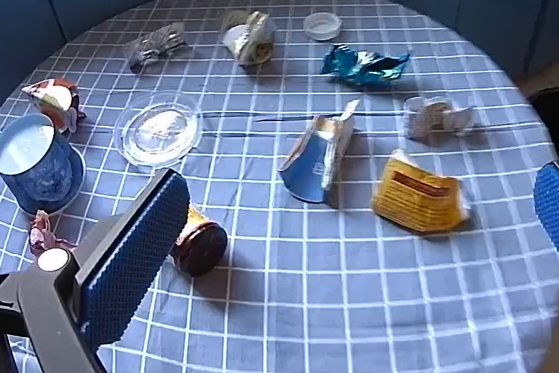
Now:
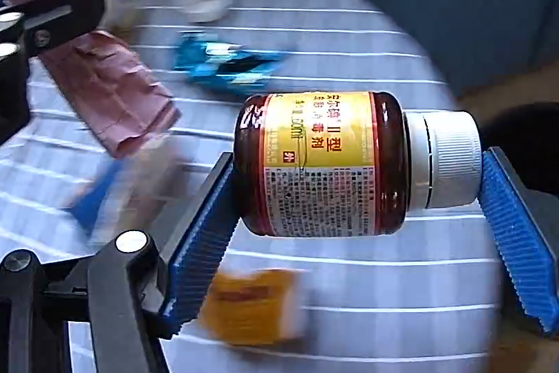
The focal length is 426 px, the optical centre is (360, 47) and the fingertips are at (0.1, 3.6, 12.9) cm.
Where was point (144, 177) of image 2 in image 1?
[338, 140]
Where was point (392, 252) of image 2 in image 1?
[504, 167]
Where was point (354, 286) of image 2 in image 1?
[489, 188]
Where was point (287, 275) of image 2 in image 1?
[456, 181]
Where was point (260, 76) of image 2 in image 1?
[396, 72]
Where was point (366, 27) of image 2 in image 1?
[447, 38]
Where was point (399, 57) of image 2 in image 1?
[474, 56]
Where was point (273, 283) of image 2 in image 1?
[450, 185]
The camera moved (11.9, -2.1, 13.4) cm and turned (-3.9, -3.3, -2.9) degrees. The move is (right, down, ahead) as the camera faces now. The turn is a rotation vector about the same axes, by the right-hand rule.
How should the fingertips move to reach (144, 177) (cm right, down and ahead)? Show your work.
Match in image 1: (338, 140)
Lens distortion: too large to triangulate
Estimated depth: about 20.5 cm
Right of the camera: about -11.9 cm
Down from the camera: about 7.2 cm
From the fingertips = (right, down, depth) - fingertips = (-11.9, 7.2, 20.5) - (0.1, 3.6, 12.9) = (-12.0, 3.6, 7.6) cm
Is that point where the fingertips would close? no
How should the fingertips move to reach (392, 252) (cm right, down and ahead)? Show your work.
Match in image 1: (504, 167)
Lens distortion: too large to triangulate
Estimated depth: about 20.1 cm
Right of the camera: about 1.6 cm
Down from the camera: about 10.6 cm
From the fingertips = (right, down, depth) - fingertips = (1.6, 10.6, 20.1) - (0.1, 3.6, 12.9) = (1.5, 7.0, 7.2) cm
Is that point where the fingertips would close? no
